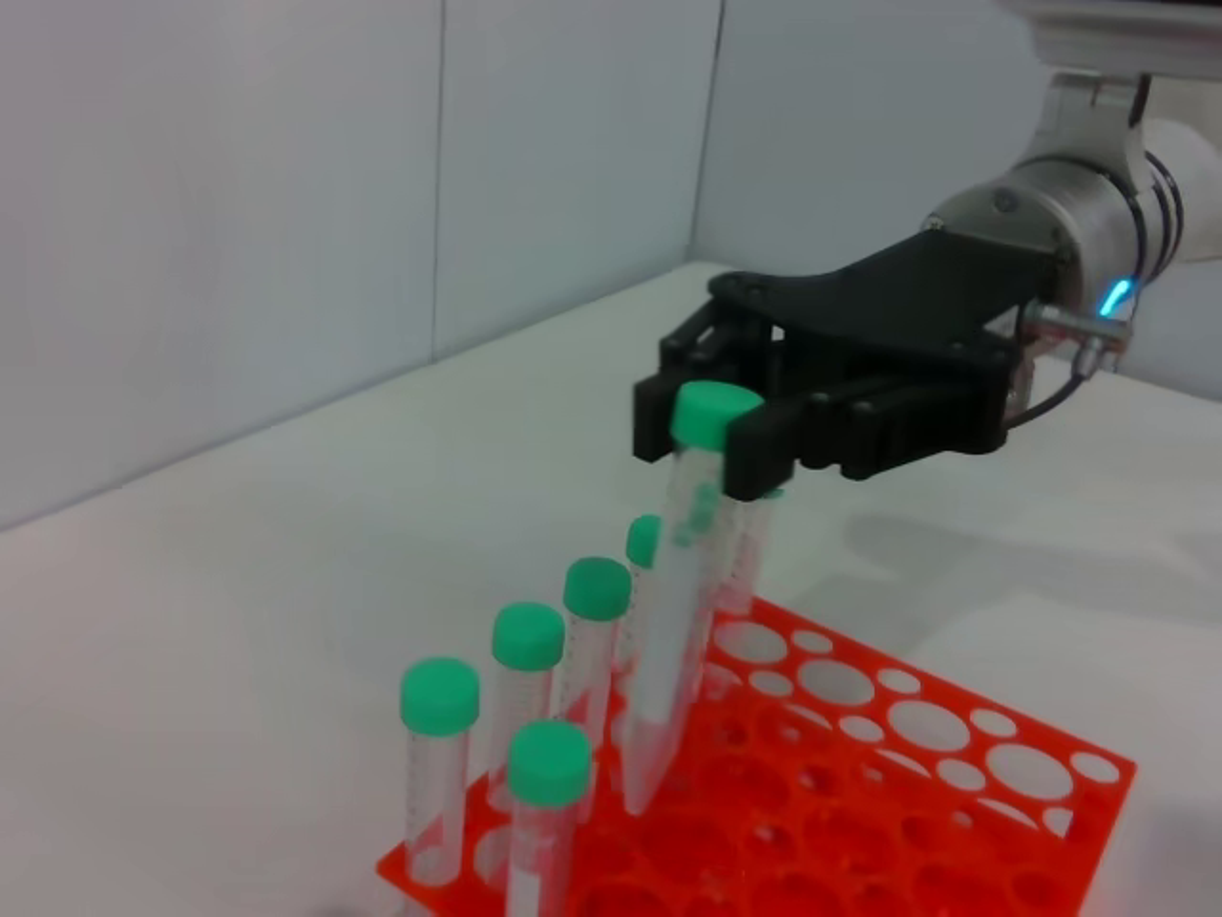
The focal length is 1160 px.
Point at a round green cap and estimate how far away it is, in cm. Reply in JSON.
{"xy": [440, 696], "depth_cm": 30.7}
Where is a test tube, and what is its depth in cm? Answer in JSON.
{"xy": [548, 753], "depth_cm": 29.3}
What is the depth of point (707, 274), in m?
1.040
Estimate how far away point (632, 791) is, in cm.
36.6
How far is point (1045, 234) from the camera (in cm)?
39.2
